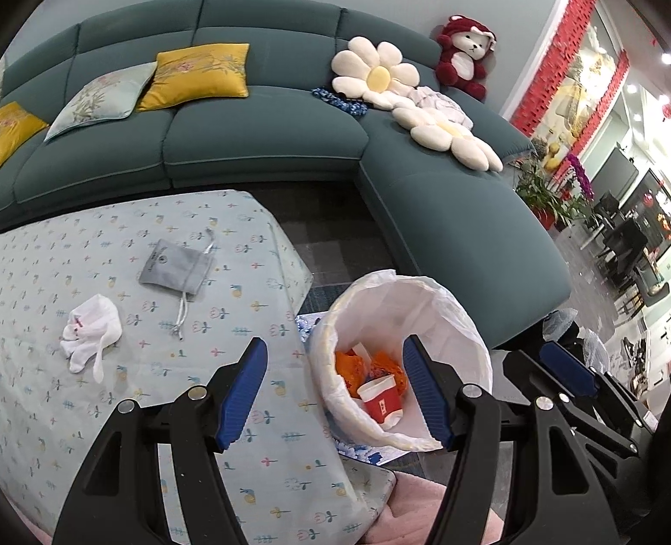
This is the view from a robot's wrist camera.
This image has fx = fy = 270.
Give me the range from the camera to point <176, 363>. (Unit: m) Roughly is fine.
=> 0.25
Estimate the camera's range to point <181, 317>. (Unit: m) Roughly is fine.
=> 0.29
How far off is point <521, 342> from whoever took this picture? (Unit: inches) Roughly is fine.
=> 30
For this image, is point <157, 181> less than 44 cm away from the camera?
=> no
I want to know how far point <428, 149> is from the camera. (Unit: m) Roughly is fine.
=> 0.83
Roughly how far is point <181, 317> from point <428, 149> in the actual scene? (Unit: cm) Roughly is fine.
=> 91
